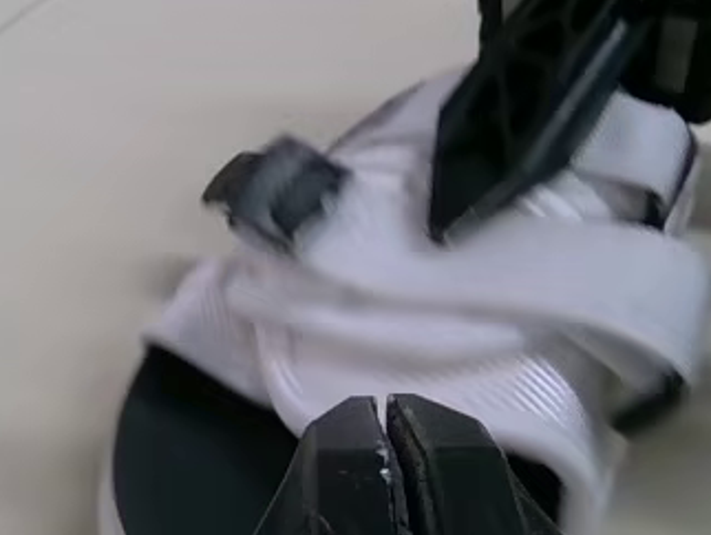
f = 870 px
Q: What's the depth of pixel (692, 43) in this frame? Answer in a sentence.
A: The camera is 190mm from pixel (692, 43).
Q: closer to camera: pixel (409, 478) or pixel (334, 387)? Answer in a sentence.
A: Pixel (409, 478) is in front.
Q: Tell me how far into the scene pixel (436, 204) sits, measured from the camera. Tell me briefly.
A: Roughly 169mm from the viewpoint.
